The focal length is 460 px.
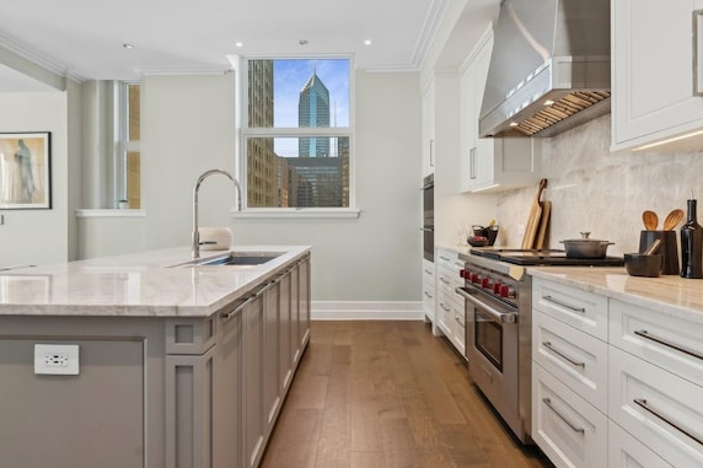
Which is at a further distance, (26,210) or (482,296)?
(26,210)

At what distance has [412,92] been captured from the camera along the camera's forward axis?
5.17 metres

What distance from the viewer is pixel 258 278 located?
5.84ft

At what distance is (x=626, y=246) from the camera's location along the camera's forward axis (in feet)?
7.92

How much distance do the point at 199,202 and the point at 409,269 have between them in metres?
2.49

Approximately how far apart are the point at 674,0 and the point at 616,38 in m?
0.35

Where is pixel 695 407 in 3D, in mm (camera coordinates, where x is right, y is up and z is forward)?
(837, -423, 1157)

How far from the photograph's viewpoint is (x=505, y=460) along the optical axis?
2096mm

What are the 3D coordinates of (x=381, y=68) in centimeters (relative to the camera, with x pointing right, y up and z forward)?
(33, 184, 512)

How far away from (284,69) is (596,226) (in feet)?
13.3

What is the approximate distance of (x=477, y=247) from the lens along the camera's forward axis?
12.2ft

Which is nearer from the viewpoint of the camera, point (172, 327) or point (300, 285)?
point (172, 327)

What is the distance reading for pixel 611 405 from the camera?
59.7 inches

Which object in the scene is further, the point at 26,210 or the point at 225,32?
the point at 26,210

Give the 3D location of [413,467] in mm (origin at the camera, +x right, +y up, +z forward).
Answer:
(268, -1016, 2024)

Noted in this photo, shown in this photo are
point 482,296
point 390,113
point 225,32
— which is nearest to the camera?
point 482,296

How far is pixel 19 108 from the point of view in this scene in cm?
525

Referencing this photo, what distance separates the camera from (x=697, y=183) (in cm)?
194

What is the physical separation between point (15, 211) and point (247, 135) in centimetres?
286

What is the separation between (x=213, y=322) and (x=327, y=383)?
76.4 inches

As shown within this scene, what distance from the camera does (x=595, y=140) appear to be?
2675 millimetres

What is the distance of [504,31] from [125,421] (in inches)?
118

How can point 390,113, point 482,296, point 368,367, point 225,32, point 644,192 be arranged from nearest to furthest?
point 644,192, point 482,296, point 368,367, point 225,32, point 390,113
